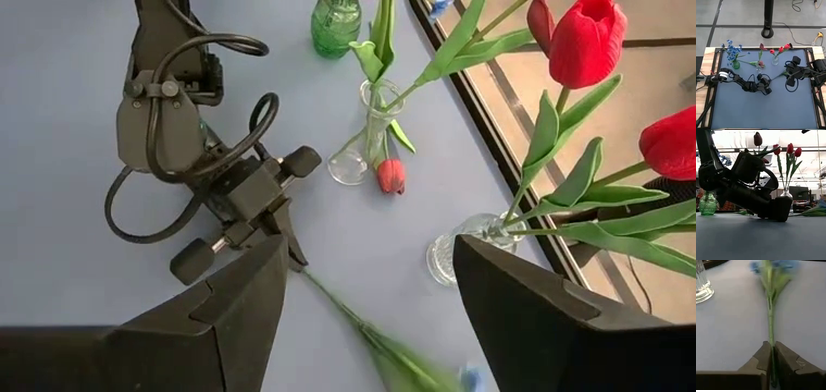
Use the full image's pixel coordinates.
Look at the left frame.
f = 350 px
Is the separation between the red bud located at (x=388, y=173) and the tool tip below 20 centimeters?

nope

